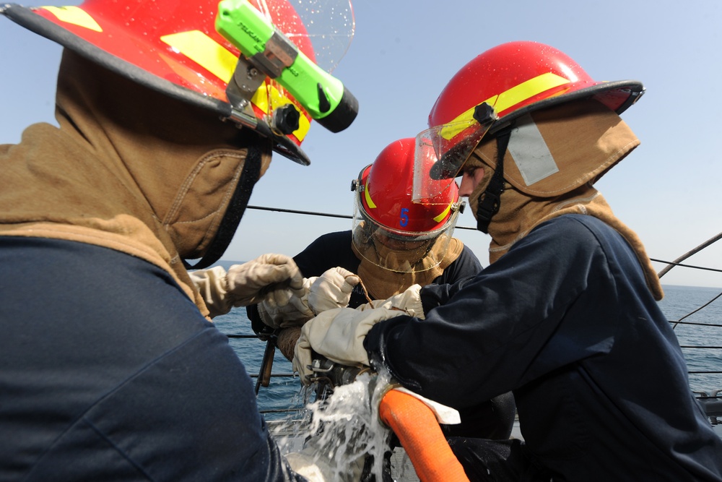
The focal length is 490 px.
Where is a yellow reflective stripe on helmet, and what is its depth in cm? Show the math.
Position in the image: (227, 68)
Endpoints: (173, 33), (309, 127)
Apparent size = √((309 - 173)² + (127 - 33)²) = 165 px
Actual size ≈ 17.8 cm
Depth = focal length × actual size / apparent size = 490 × 17.8 / 165 = 52.9 cm
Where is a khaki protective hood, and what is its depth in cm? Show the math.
Position in the image: (557, 173)
Endpoints: (473, 191), (639, 143)
Apparent size = √((639 - 473)² + (191 - 143)²) = 173 px
Actual size ≈ 27.0 cm
Depth = focal length × actual size / apparent size = 490 × 27.0 / 173 = 76.5 cm
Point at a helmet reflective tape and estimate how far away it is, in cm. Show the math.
Position in the image: (507, 100)
Endpoints: (440, 133), (562, 76)
Apparent size = √((562 - 440)² + (133 - 76)²) = 135 px
Actual size ≈ 21.9 cm
Depth = focal length × actual size / apparent size = 490 × 21.9 / 135 = 79.5 cm
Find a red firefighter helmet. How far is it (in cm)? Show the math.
Position in the image: (512, 95)
Endpoints: (425, 132), (635, 80)
Apparent size = √((635 - 425)² + (132 - 80)²) = 216 px
Actual size ≈ 36.3 cm
Depth = focal length × actual size / apparent size = 490 × 36.3 / 216 = 82.3 cm
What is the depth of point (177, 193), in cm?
52.7
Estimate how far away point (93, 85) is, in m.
0.495
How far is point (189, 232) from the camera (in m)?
0.550
